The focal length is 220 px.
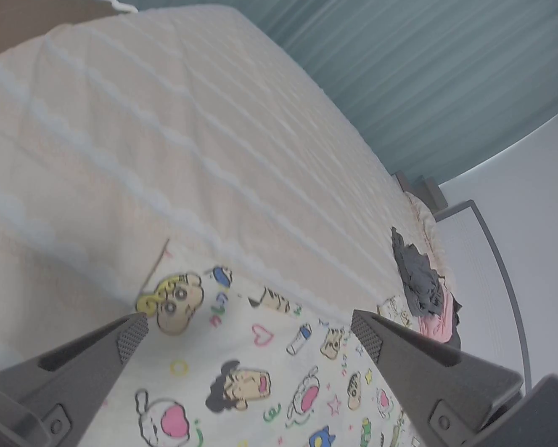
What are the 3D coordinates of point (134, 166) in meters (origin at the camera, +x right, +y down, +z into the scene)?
(-0.123, -0.049, 0.158)

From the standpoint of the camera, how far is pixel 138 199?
15.2 cm

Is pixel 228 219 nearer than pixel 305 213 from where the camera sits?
Yes

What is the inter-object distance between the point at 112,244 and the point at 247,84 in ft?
1.28

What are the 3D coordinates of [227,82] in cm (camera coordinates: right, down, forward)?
(-8.5, -24.7, 33.1)

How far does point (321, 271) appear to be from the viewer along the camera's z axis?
29.9cm

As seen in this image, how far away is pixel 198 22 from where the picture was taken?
1.243 feet

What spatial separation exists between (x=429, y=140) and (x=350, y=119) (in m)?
0.67

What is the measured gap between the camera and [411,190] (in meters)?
1.65

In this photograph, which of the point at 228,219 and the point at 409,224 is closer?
the point at 228,219

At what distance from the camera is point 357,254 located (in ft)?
1.37

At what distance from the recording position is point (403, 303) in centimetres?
48.3

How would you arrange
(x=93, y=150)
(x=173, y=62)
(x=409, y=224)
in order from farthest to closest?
(x=409, y=224) > (x=173, y=62) > (x=93, y=150)

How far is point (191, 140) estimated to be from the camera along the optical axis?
0.22 m

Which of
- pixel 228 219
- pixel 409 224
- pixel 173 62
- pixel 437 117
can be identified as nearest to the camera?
pixel 228 219

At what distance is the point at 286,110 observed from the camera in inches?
18.16

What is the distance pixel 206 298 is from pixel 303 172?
286mm

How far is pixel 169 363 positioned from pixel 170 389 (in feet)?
0.06

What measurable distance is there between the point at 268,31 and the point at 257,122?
3.595 ft

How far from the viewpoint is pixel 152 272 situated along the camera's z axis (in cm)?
14.0

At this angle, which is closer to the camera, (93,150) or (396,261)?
(93,150)

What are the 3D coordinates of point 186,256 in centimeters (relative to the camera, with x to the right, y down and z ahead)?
(-7.2, 2.7, 16.1)

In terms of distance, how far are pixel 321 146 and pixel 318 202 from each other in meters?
0.21
